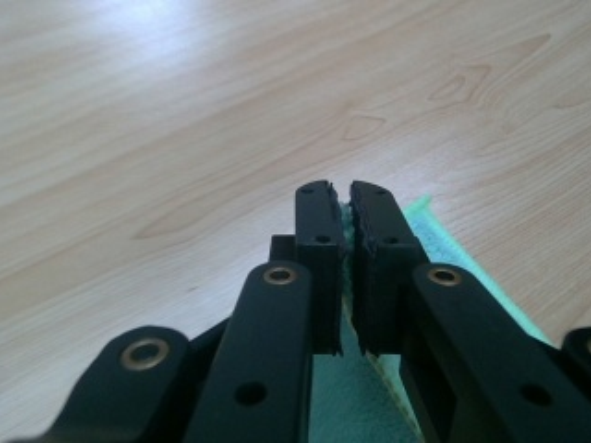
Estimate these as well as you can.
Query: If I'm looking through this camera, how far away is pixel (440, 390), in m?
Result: 0.071
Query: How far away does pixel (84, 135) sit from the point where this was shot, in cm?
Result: 21.8
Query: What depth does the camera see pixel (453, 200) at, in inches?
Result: 8.8
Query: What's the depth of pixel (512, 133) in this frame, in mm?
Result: 249
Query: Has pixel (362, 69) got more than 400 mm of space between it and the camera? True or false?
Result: false
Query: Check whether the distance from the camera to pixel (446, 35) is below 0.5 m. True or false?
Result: true
